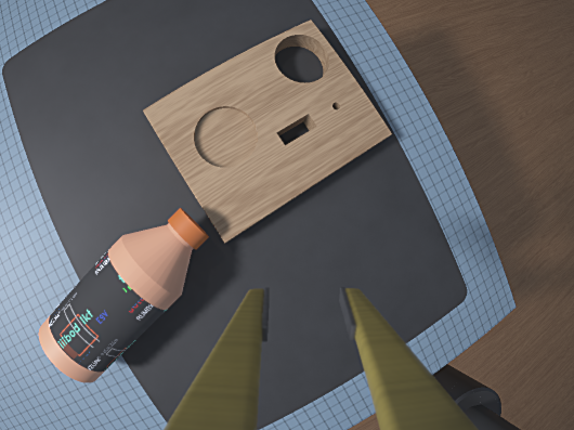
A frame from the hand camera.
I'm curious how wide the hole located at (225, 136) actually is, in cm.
About 5 cm.
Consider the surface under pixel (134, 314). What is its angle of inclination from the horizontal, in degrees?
About 35 deg.
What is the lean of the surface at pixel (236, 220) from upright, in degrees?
About 90 deg.
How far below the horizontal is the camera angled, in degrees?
About 81 deg.
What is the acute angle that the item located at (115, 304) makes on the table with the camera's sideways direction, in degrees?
About 45 deg.
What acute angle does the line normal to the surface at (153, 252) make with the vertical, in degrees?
About 32 deg.
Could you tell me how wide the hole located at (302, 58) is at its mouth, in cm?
About 5 cm.
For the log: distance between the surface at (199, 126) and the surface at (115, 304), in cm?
About 15 cm.
